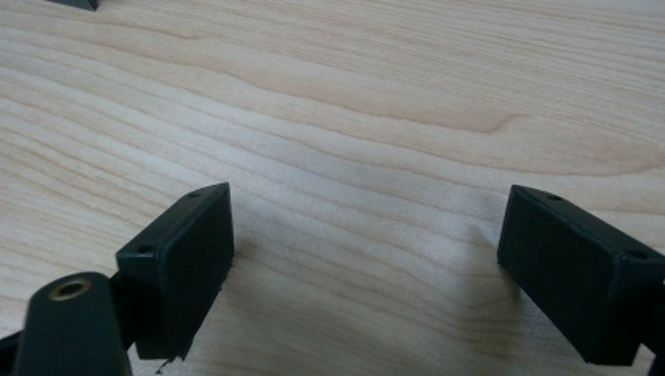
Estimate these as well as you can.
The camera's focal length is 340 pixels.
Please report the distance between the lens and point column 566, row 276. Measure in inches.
2.7 in
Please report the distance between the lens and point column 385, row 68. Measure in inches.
5.4 in
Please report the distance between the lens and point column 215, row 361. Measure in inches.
3.5 in
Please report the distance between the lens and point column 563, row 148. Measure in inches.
4.7 in
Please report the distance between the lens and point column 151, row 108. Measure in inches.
5.1 in
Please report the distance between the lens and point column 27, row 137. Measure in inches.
4.8 in
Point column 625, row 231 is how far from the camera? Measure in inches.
4.2 in
